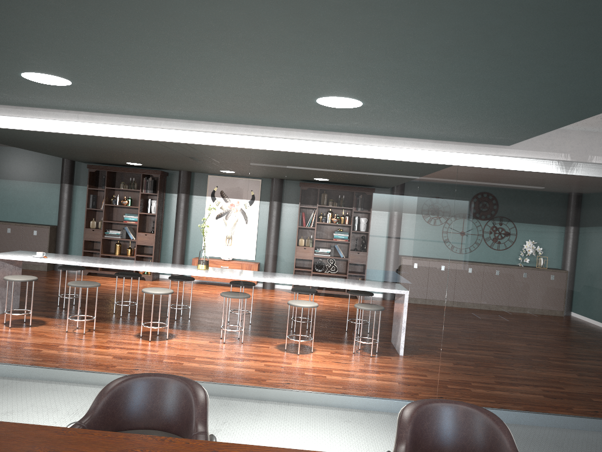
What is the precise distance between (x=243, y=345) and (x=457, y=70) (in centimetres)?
264

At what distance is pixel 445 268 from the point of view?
3887 millimetres

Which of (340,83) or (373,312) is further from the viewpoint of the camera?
(373,312)

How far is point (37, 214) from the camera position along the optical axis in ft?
32.4

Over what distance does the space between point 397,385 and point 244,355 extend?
1167 mm

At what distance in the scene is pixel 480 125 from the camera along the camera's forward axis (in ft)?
10.1

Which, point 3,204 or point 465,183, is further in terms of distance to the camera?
point 3,204

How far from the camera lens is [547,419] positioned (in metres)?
3.88

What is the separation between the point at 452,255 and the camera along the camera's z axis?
12.8 feet

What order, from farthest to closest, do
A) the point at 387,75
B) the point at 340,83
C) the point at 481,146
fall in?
the point at 481,146
the point at 340,83
the point at 387,75

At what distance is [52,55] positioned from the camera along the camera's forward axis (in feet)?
7.62

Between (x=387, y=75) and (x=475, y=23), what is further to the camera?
(x=387, y=75)

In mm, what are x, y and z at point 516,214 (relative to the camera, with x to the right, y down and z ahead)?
(1599, -85, 3870)

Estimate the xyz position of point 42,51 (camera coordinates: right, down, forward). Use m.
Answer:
(-1.13, -0.76, 2.28)

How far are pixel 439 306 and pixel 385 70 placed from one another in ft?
7.42

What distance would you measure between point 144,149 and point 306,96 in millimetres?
3961

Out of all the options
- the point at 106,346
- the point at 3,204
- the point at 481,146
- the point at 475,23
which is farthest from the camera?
the point at 3,204

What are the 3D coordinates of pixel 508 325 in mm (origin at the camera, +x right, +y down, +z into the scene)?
(1549, 743, 3887)

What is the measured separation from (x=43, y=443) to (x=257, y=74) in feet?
5.43

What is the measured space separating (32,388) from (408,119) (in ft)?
10.6

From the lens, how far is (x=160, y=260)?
976 cm

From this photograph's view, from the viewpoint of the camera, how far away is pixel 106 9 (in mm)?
1705

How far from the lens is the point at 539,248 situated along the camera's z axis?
3.87 metres
